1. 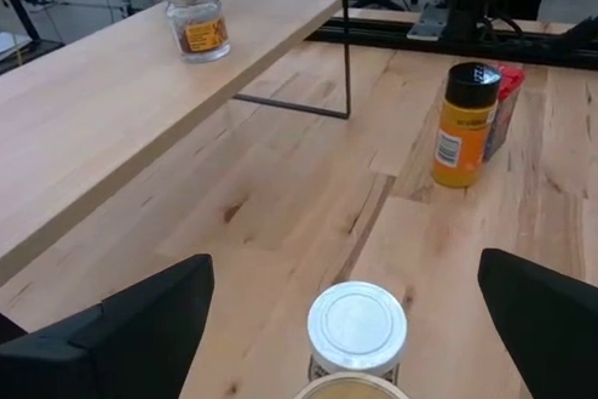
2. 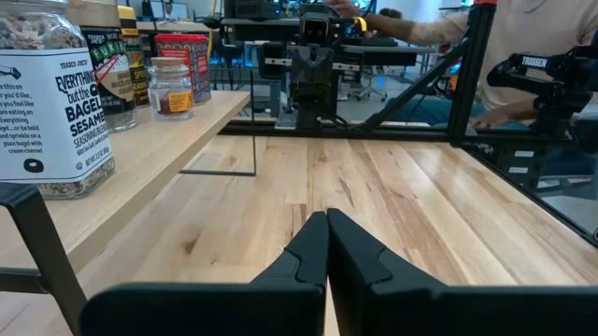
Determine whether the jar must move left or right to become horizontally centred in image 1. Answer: right
